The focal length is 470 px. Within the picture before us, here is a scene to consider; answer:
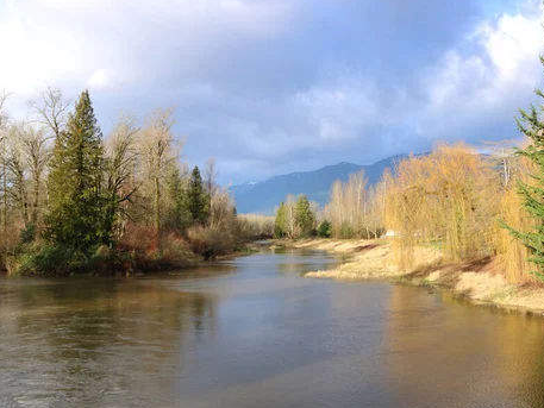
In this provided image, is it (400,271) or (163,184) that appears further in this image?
(163,184)

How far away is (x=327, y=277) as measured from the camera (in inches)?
1280

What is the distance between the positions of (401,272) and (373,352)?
66.0ft

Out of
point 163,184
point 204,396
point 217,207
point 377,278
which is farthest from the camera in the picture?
point 217,207

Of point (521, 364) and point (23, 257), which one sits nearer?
point (521, 364)

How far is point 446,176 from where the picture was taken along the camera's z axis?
97.3 feet

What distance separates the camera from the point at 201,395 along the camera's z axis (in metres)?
9.60

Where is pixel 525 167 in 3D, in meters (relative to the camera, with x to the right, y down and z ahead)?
(12.34, -1.79, 22.67)

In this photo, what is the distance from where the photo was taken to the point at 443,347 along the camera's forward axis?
13356 millimetres

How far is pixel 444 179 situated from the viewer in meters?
29.7

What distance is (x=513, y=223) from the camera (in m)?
21.3

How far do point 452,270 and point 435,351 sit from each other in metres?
16.3

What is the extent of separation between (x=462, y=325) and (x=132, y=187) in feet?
108

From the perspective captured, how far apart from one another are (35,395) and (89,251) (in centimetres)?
2620

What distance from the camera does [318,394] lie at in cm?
959

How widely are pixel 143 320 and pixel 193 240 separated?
33.3m

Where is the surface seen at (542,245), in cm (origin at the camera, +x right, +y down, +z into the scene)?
(1034, 160, 1775)

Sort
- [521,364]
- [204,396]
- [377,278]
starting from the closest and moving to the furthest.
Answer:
1. [204,396]
2. [521,364]
3. [377,278]

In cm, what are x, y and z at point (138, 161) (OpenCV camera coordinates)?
(-1263, -405, 4557)

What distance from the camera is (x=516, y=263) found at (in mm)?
21143

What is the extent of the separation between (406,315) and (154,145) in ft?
106

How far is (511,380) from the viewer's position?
1037cm

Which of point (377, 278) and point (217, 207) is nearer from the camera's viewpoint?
point (377, 278)
